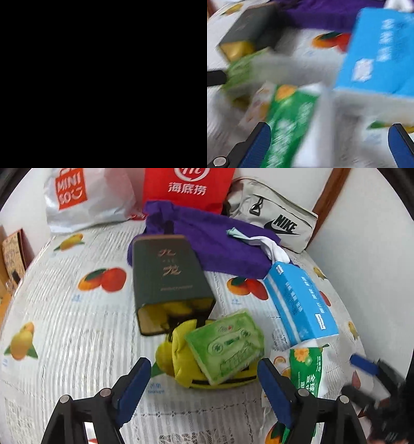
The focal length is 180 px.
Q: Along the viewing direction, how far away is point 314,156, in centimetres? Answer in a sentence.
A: The depth is 15.4 cm.
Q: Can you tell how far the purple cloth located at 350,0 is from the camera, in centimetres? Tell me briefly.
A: Roughly 37.0 cm from the viewpoint.
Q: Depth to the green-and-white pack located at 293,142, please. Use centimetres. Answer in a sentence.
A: Its depth is about 15.8 cm.
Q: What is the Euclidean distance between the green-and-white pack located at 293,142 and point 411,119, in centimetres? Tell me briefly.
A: Roughly 12.2 cm in a straight line.
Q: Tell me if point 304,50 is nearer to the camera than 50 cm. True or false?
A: true
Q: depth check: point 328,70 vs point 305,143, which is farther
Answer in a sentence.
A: I think point 328,70.
